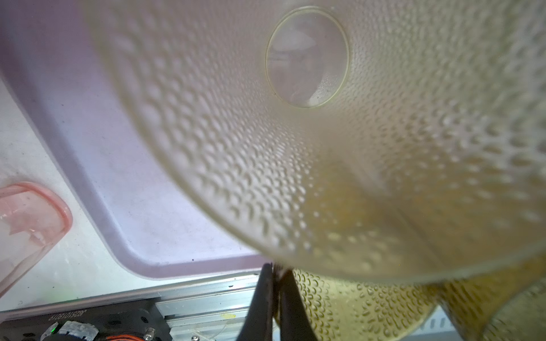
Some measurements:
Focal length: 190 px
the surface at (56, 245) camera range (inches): 7.1
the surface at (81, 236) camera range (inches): 7.0
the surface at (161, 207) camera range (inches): 6.3
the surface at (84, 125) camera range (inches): 5.3
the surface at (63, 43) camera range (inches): 4.6
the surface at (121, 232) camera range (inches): 6.7
